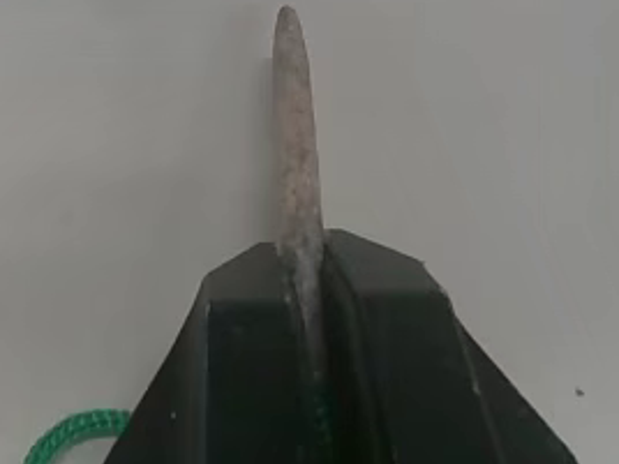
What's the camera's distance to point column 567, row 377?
Roughly 10.8 centimeters from the viewpoint.
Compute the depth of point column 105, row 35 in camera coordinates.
It's roughly 12.3 centimeters from the lens.
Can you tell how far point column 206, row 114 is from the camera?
11.8 centimeters from the camera.
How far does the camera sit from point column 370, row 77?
The depth is 12.2 centimeters.
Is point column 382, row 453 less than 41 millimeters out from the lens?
No.
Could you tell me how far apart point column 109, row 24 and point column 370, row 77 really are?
Approximately 3.7 centimeters.
